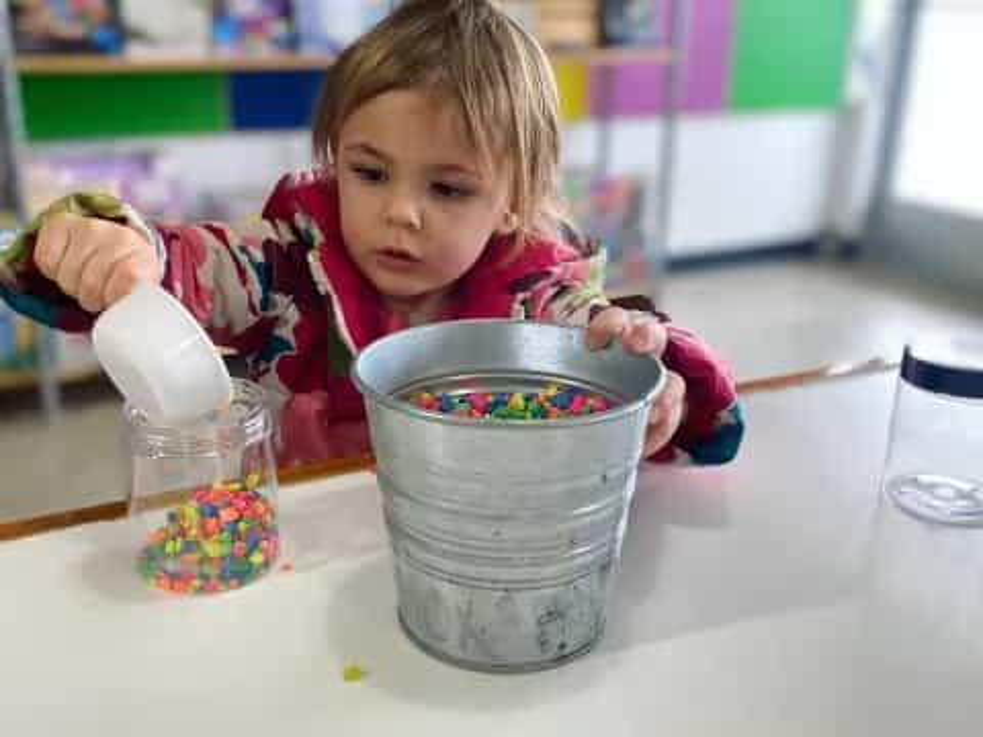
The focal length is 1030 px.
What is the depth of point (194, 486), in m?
0.638
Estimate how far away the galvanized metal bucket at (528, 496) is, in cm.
50.1
